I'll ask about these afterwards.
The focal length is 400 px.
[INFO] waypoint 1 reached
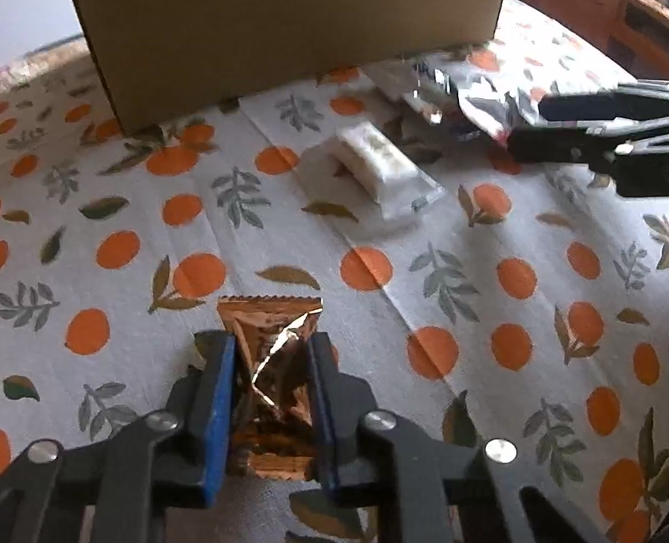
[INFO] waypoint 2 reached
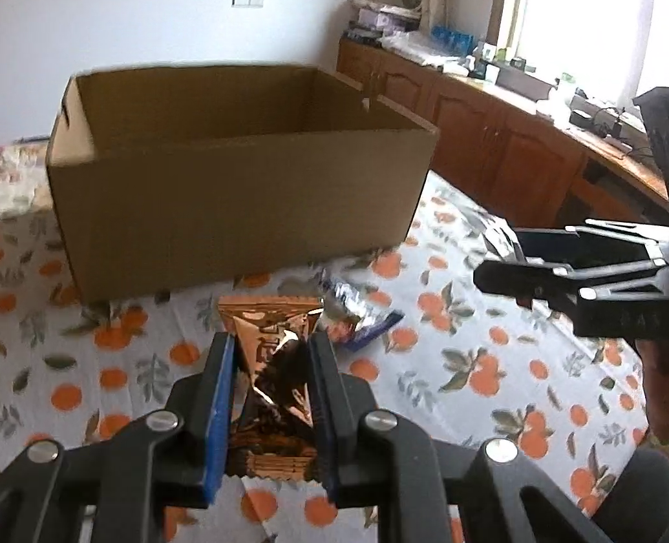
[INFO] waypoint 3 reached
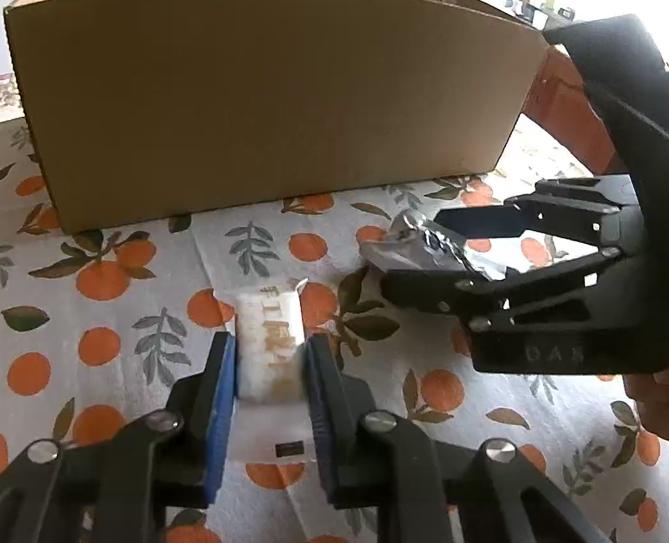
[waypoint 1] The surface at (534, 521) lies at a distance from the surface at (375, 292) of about 10cm.
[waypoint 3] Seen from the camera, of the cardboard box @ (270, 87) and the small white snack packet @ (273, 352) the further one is the cardboard box.
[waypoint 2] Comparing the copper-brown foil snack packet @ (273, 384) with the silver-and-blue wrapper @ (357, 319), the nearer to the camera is the copper-brown foil snack packet.
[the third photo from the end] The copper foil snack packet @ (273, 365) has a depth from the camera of 11cm.
